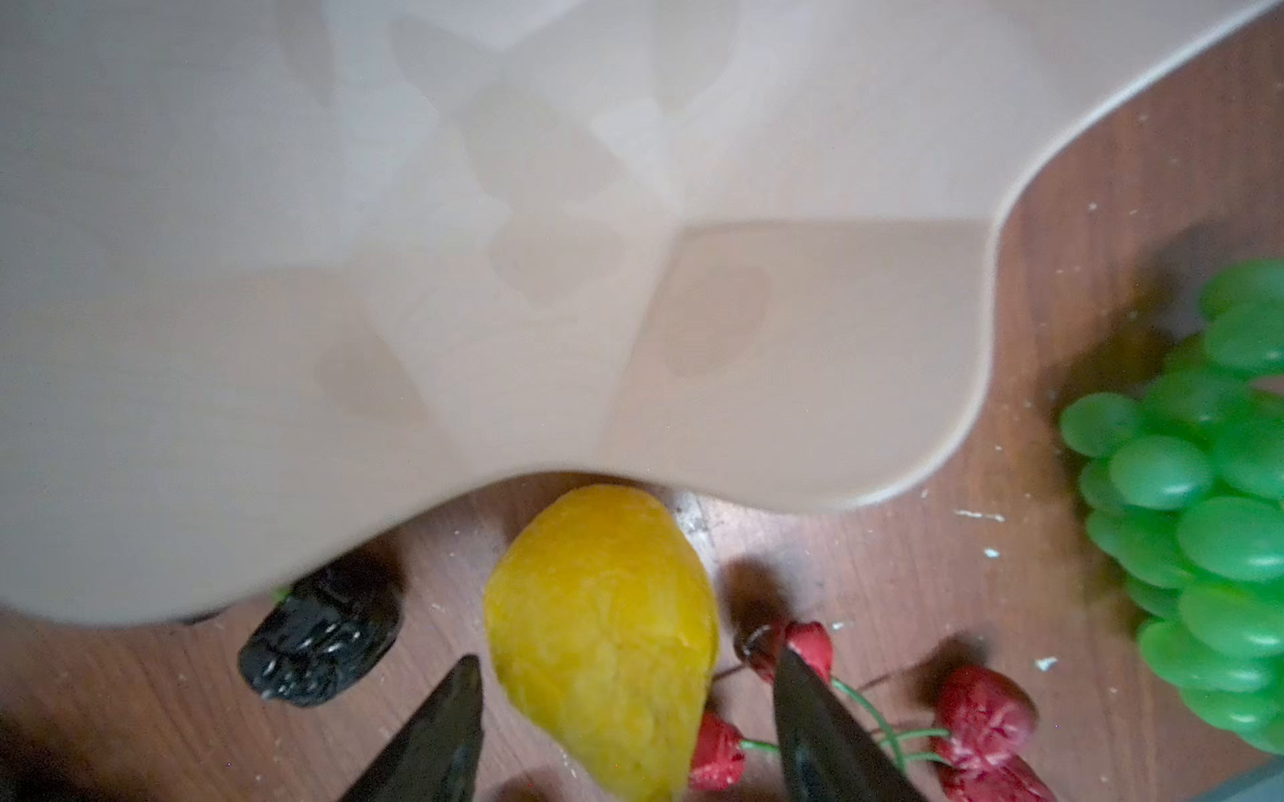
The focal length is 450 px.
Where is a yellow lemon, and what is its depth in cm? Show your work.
Location: (599, 591)
Edge pixels: (516, 539), (701, 709)
Apparent size = sqrt((701 - 516)^2 + (709 - 539)^2) = 251 px
Physical size ≈ 4.9 cm
Depth = focal length * physical size / apparent size = 450 * 4.9 / 251 = 8.8 cm
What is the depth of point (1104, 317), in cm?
13.8
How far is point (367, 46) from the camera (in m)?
0.090
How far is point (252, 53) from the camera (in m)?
0.086
